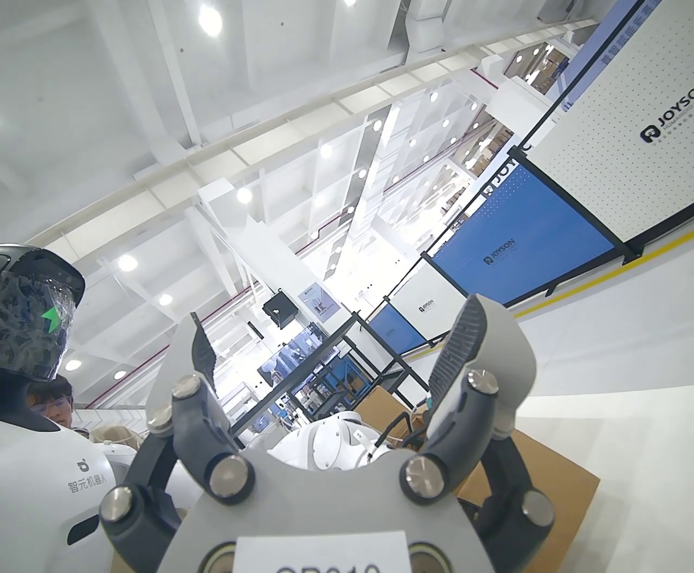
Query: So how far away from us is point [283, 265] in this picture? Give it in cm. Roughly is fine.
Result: 447 centimetres
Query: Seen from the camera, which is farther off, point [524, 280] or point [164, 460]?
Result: point [524, 280]
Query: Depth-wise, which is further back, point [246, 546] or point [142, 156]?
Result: point [142, 156]
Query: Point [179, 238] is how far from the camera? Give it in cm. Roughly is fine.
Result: 491 centimetres
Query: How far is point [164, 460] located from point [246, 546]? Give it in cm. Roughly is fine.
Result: 4 centimetres
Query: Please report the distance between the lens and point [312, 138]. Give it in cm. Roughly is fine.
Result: 470 centimetres
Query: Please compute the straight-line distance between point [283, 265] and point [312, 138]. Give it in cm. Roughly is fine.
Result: 242 centimetres
